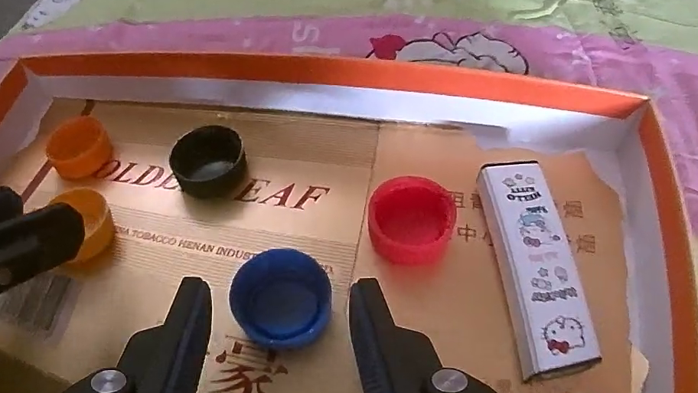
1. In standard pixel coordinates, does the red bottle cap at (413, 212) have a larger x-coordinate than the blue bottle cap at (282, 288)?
Yes
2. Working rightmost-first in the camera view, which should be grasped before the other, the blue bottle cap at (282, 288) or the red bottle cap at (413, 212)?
The red bottle cap
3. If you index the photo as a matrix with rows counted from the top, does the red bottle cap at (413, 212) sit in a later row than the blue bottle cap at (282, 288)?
No
